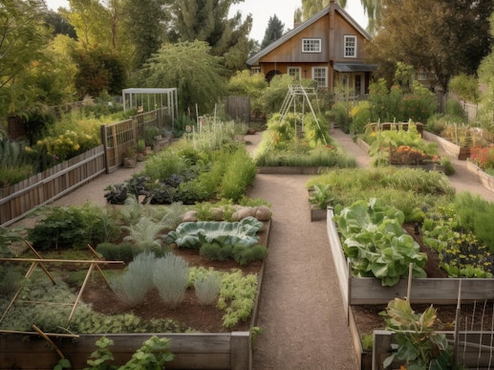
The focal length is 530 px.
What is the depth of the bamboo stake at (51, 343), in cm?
456.2
